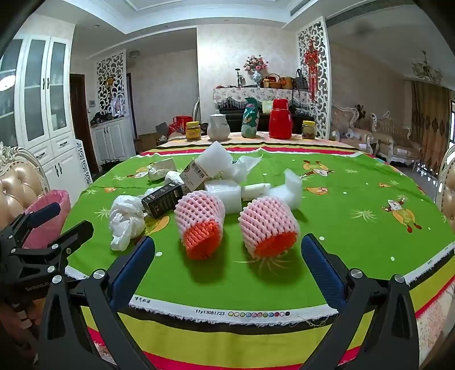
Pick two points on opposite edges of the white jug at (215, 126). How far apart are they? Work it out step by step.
Real span ≈ 11.3 cm
Edge pixels: (207, 129), (227, 123)
Apparent span = √((227 - 207)² + (129 - 123)²) = 21 px
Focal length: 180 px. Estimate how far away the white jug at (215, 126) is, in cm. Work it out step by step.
Distance = focal length × real span / apparent span = 180 × 11.3 / 21 = 96.9 cm
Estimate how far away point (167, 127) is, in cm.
388.2
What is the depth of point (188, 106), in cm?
366.4
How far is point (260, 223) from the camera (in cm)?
22.1
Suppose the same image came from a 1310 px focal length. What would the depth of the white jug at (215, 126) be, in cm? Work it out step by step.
Distance = focal length × real span / apparent span = 1310 × 11.3 / 21 = 704.9 cm
